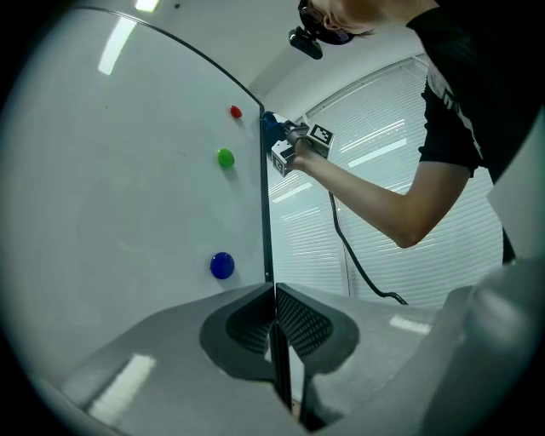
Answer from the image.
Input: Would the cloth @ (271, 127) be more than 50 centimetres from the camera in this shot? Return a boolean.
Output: False
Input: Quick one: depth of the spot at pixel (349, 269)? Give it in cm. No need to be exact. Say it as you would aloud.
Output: Fifty-six centimetres.
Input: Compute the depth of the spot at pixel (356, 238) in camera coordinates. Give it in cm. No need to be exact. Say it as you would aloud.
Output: Fifty-seven centimetres.
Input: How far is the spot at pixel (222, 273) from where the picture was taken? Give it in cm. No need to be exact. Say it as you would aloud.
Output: Thirteen centimetres.
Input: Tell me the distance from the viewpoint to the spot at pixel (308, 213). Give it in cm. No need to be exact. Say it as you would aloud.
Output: Seventy-nine centimetres.
